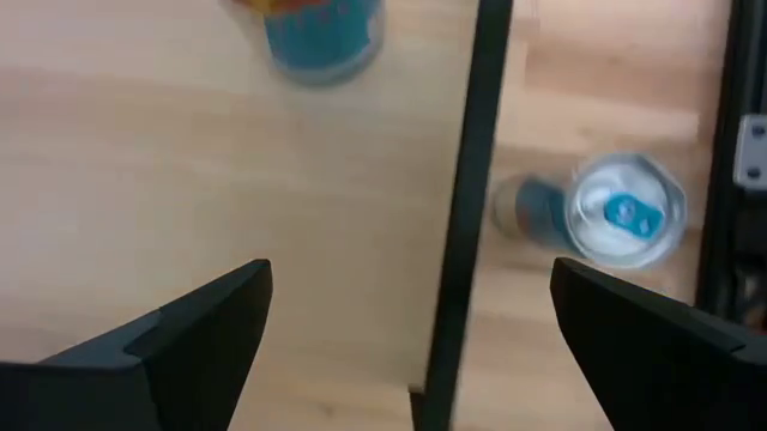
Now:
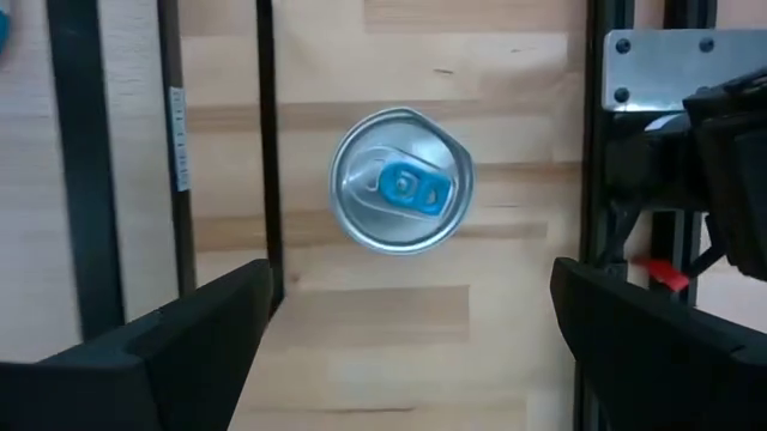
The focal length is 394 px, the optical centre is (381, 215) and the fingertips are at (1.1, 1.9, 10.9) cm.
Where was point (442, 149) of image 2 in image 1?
[658, 188]
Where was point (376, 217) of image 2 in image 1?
[596, 233]
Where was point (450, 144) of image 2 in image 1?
[665, 185]
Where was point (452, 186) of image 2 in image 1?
[663, 217]
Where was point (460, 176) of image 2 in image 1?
[669, 210]
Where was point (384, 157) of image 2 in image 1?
[611, 188]
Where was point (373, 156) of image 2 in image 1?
[603, 185]
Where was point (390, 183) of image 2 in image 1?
[613, 208]
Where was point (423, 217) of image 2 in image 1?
[635, 237]
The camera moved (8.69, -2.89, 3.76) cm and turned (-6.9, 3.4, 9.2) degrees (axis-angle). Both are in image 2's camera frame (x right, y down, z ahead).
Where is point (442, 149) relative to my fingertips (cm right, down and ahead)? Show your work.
In image 1: (658, 188)
Lens distortion: small
With the camera's turn undone = (658, 188) rotated by (6.9, -3.4, -9.2) degrees = (619, 100)
Parallax in x = 619 - 442 = 177 px
Pixels from centre = 619 - 381 = 238 px
Depth = (focal length × move right - pixels from centre × move ahead) / parallax = (394 × 8.69 - 238 × 3.76) / 177 = (3423.86 - 894.88) / 177 = 2528.98 / 177 = 14.3 cm
Right of the camera = (x - centre x) × depth / focal length = (442 - 381) × 14.3 / 394 = 2.2 cm
Down from the camera = (y - centre y) × depth / focal length = (149 - 215) × 14.3 / 394 = -2.4 cm
From the fingertips = (right, down, depth) - fingertips = (2.2, -2.4, 14.3) - (1.1, 1.9, 10.9) = (1.1, -4.3, 3.4) cm
Between the fingers? no
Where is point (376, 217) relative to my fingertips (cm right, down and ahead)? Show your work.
In image 1: (596, 233)
Lens distortion: small
With the camera's turn undone = (596, 233) rotated by (6.9, -3.4, -9.2) degrees = (564, 154)
Parallax in x = 564 - 376 = 188 px
Pixels from centre = 564 - 381 = 183 px
Depth = (focal length × move right - pixels from centre × move ahead) / parallax = (394 × 8.69 - 183 × 3.76) / 188 = (3423.86 - 688.08) / 188 = 2735.78 / 188 = 14.6 cm
Right of the camera = (x - centre x) × depth / focal length = (376 - 381) × 14.6 / 394 = -0.2 cm
Down from the camera = (y - centre y) × depth / focal length = (217 - 215) × 14.6 / 394 = 0.1 cm
From the fingertips = (right, down, depth) - fingertips = (-0.2, 0.1, 14.6) - (1.1, 1.9, 10.9) = (-1.3, -1.8, 3.7) cm
Between the fingers? no
